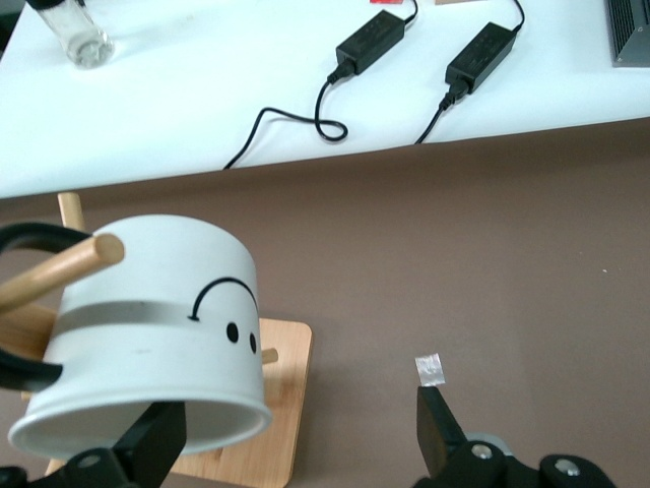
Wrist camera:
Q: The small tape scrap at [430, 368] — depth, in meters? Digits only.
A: 0.401
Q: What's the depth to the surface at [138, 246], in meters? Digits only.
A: 0.161
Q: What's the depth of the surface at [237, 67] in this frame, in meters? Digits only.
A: 0.633
